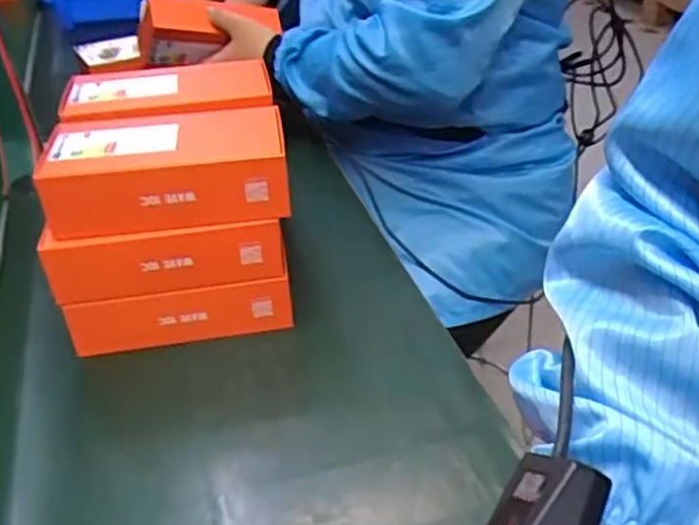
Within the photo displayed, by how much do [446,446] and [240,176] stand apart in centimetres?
25.1

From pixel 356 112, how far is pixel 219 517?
1.717 feet

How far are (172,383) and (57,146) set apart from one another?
20.9cm

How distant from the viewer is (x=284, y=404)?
1.823ft

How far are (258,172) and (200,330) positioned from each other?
158 mm

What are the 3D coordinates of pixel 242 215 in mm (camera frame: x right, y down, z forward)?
(-84, -37, 561)

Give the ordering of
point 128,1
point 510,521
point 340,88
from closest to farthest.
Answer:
point 510,521 < point 340,88 < point 128,1

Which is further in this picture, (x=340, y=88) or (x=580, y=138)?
(x=580, y=138)

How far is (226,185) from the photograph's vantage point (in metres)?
0.55

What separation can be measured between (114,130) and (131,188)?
71 millimetres

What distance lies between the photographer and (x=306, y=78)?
2.805 feet

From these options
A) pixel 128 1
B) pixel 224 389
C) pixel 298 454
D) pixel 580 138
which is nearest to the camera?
pixel 298 454

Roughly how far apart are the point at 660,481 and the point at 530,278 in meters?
0.73

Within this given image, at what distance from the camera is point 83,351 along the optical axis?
60.7 centimetres

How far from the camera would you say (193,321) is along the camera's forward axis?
0.61m

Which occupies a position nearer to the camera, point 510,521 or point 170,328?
point 510,521

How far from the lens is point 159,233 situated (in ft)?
1.83

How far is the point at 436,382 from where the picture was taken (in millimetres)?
573

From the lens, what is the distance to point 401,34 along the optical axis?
740 millimetres

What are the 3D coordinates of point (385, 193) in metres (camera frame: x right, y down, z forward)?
(0.047, -0.091, 0.944)

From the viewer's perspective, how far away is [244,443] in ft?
1.71

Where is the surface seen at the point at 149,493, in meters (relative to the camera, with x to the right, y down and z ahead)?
(-0.138, 0.160, 0.495)

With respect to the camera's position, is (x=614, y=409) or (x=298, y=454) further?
(x=298, y=454)
